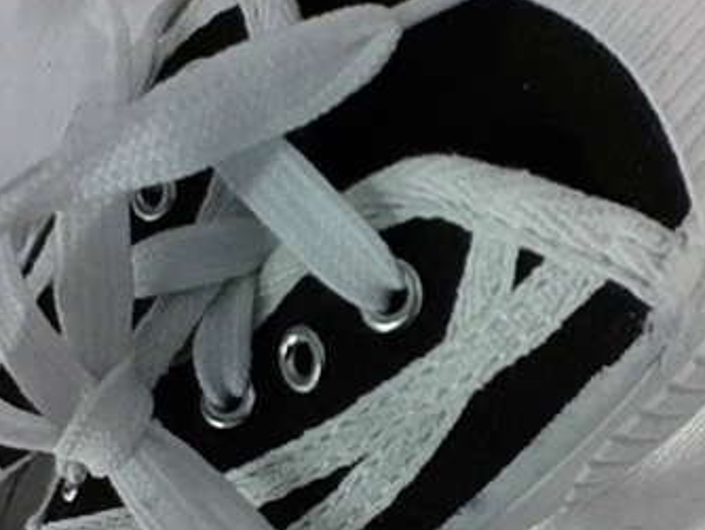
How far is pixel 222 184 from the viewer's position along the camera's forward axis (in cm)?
9.4

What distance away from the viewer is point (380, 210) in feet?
0.28

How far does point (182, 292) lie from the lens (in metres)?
0.10

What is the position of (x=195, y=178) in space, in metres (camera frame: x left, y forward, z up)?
(0.021, 0.097, 0.012)

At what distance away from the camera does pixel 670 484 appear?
0.331 ft

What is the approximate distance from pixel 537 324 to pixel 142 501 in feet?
0.17

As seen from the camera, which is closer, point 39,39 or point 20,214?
point 20,214

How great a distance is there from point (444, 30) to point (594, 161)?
2.4 centimetres

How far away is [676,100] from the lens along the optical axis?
65 mm

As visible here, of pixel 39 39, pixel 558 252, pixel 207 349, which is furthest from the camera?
pixel 39 39

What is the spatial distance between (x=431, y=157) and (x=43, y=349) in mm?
52

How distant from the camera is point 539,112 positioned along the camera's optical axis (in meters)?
0.07

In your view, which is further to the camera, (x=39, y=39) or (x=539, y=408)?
(x=39, y=39)

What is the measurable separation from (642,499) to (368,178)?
0.07 metres

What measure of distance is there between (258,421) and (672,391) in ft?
0.17

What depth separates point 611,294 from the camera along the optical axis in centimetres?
7.0

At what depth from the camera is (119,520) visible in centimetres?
9.7

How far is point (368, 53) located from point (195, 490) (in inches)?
2.16

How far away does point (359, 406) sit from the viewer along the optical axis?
0.09 metres

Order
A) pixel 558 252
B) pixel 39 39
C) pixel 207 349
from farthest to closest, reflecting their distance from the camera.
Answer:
pixel 39 39 > pixel 207 349 > pixel 558 252

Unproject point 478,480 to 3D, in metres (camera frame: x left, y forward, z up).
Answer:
(-0.015, 0.082, -0.025)

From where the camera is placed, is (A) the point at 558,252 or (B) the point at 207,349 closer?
(A) the point at 558,252

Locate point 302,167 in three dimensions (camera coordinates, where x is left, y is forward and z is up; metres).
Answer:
(0.006, 0.084, 0.011)
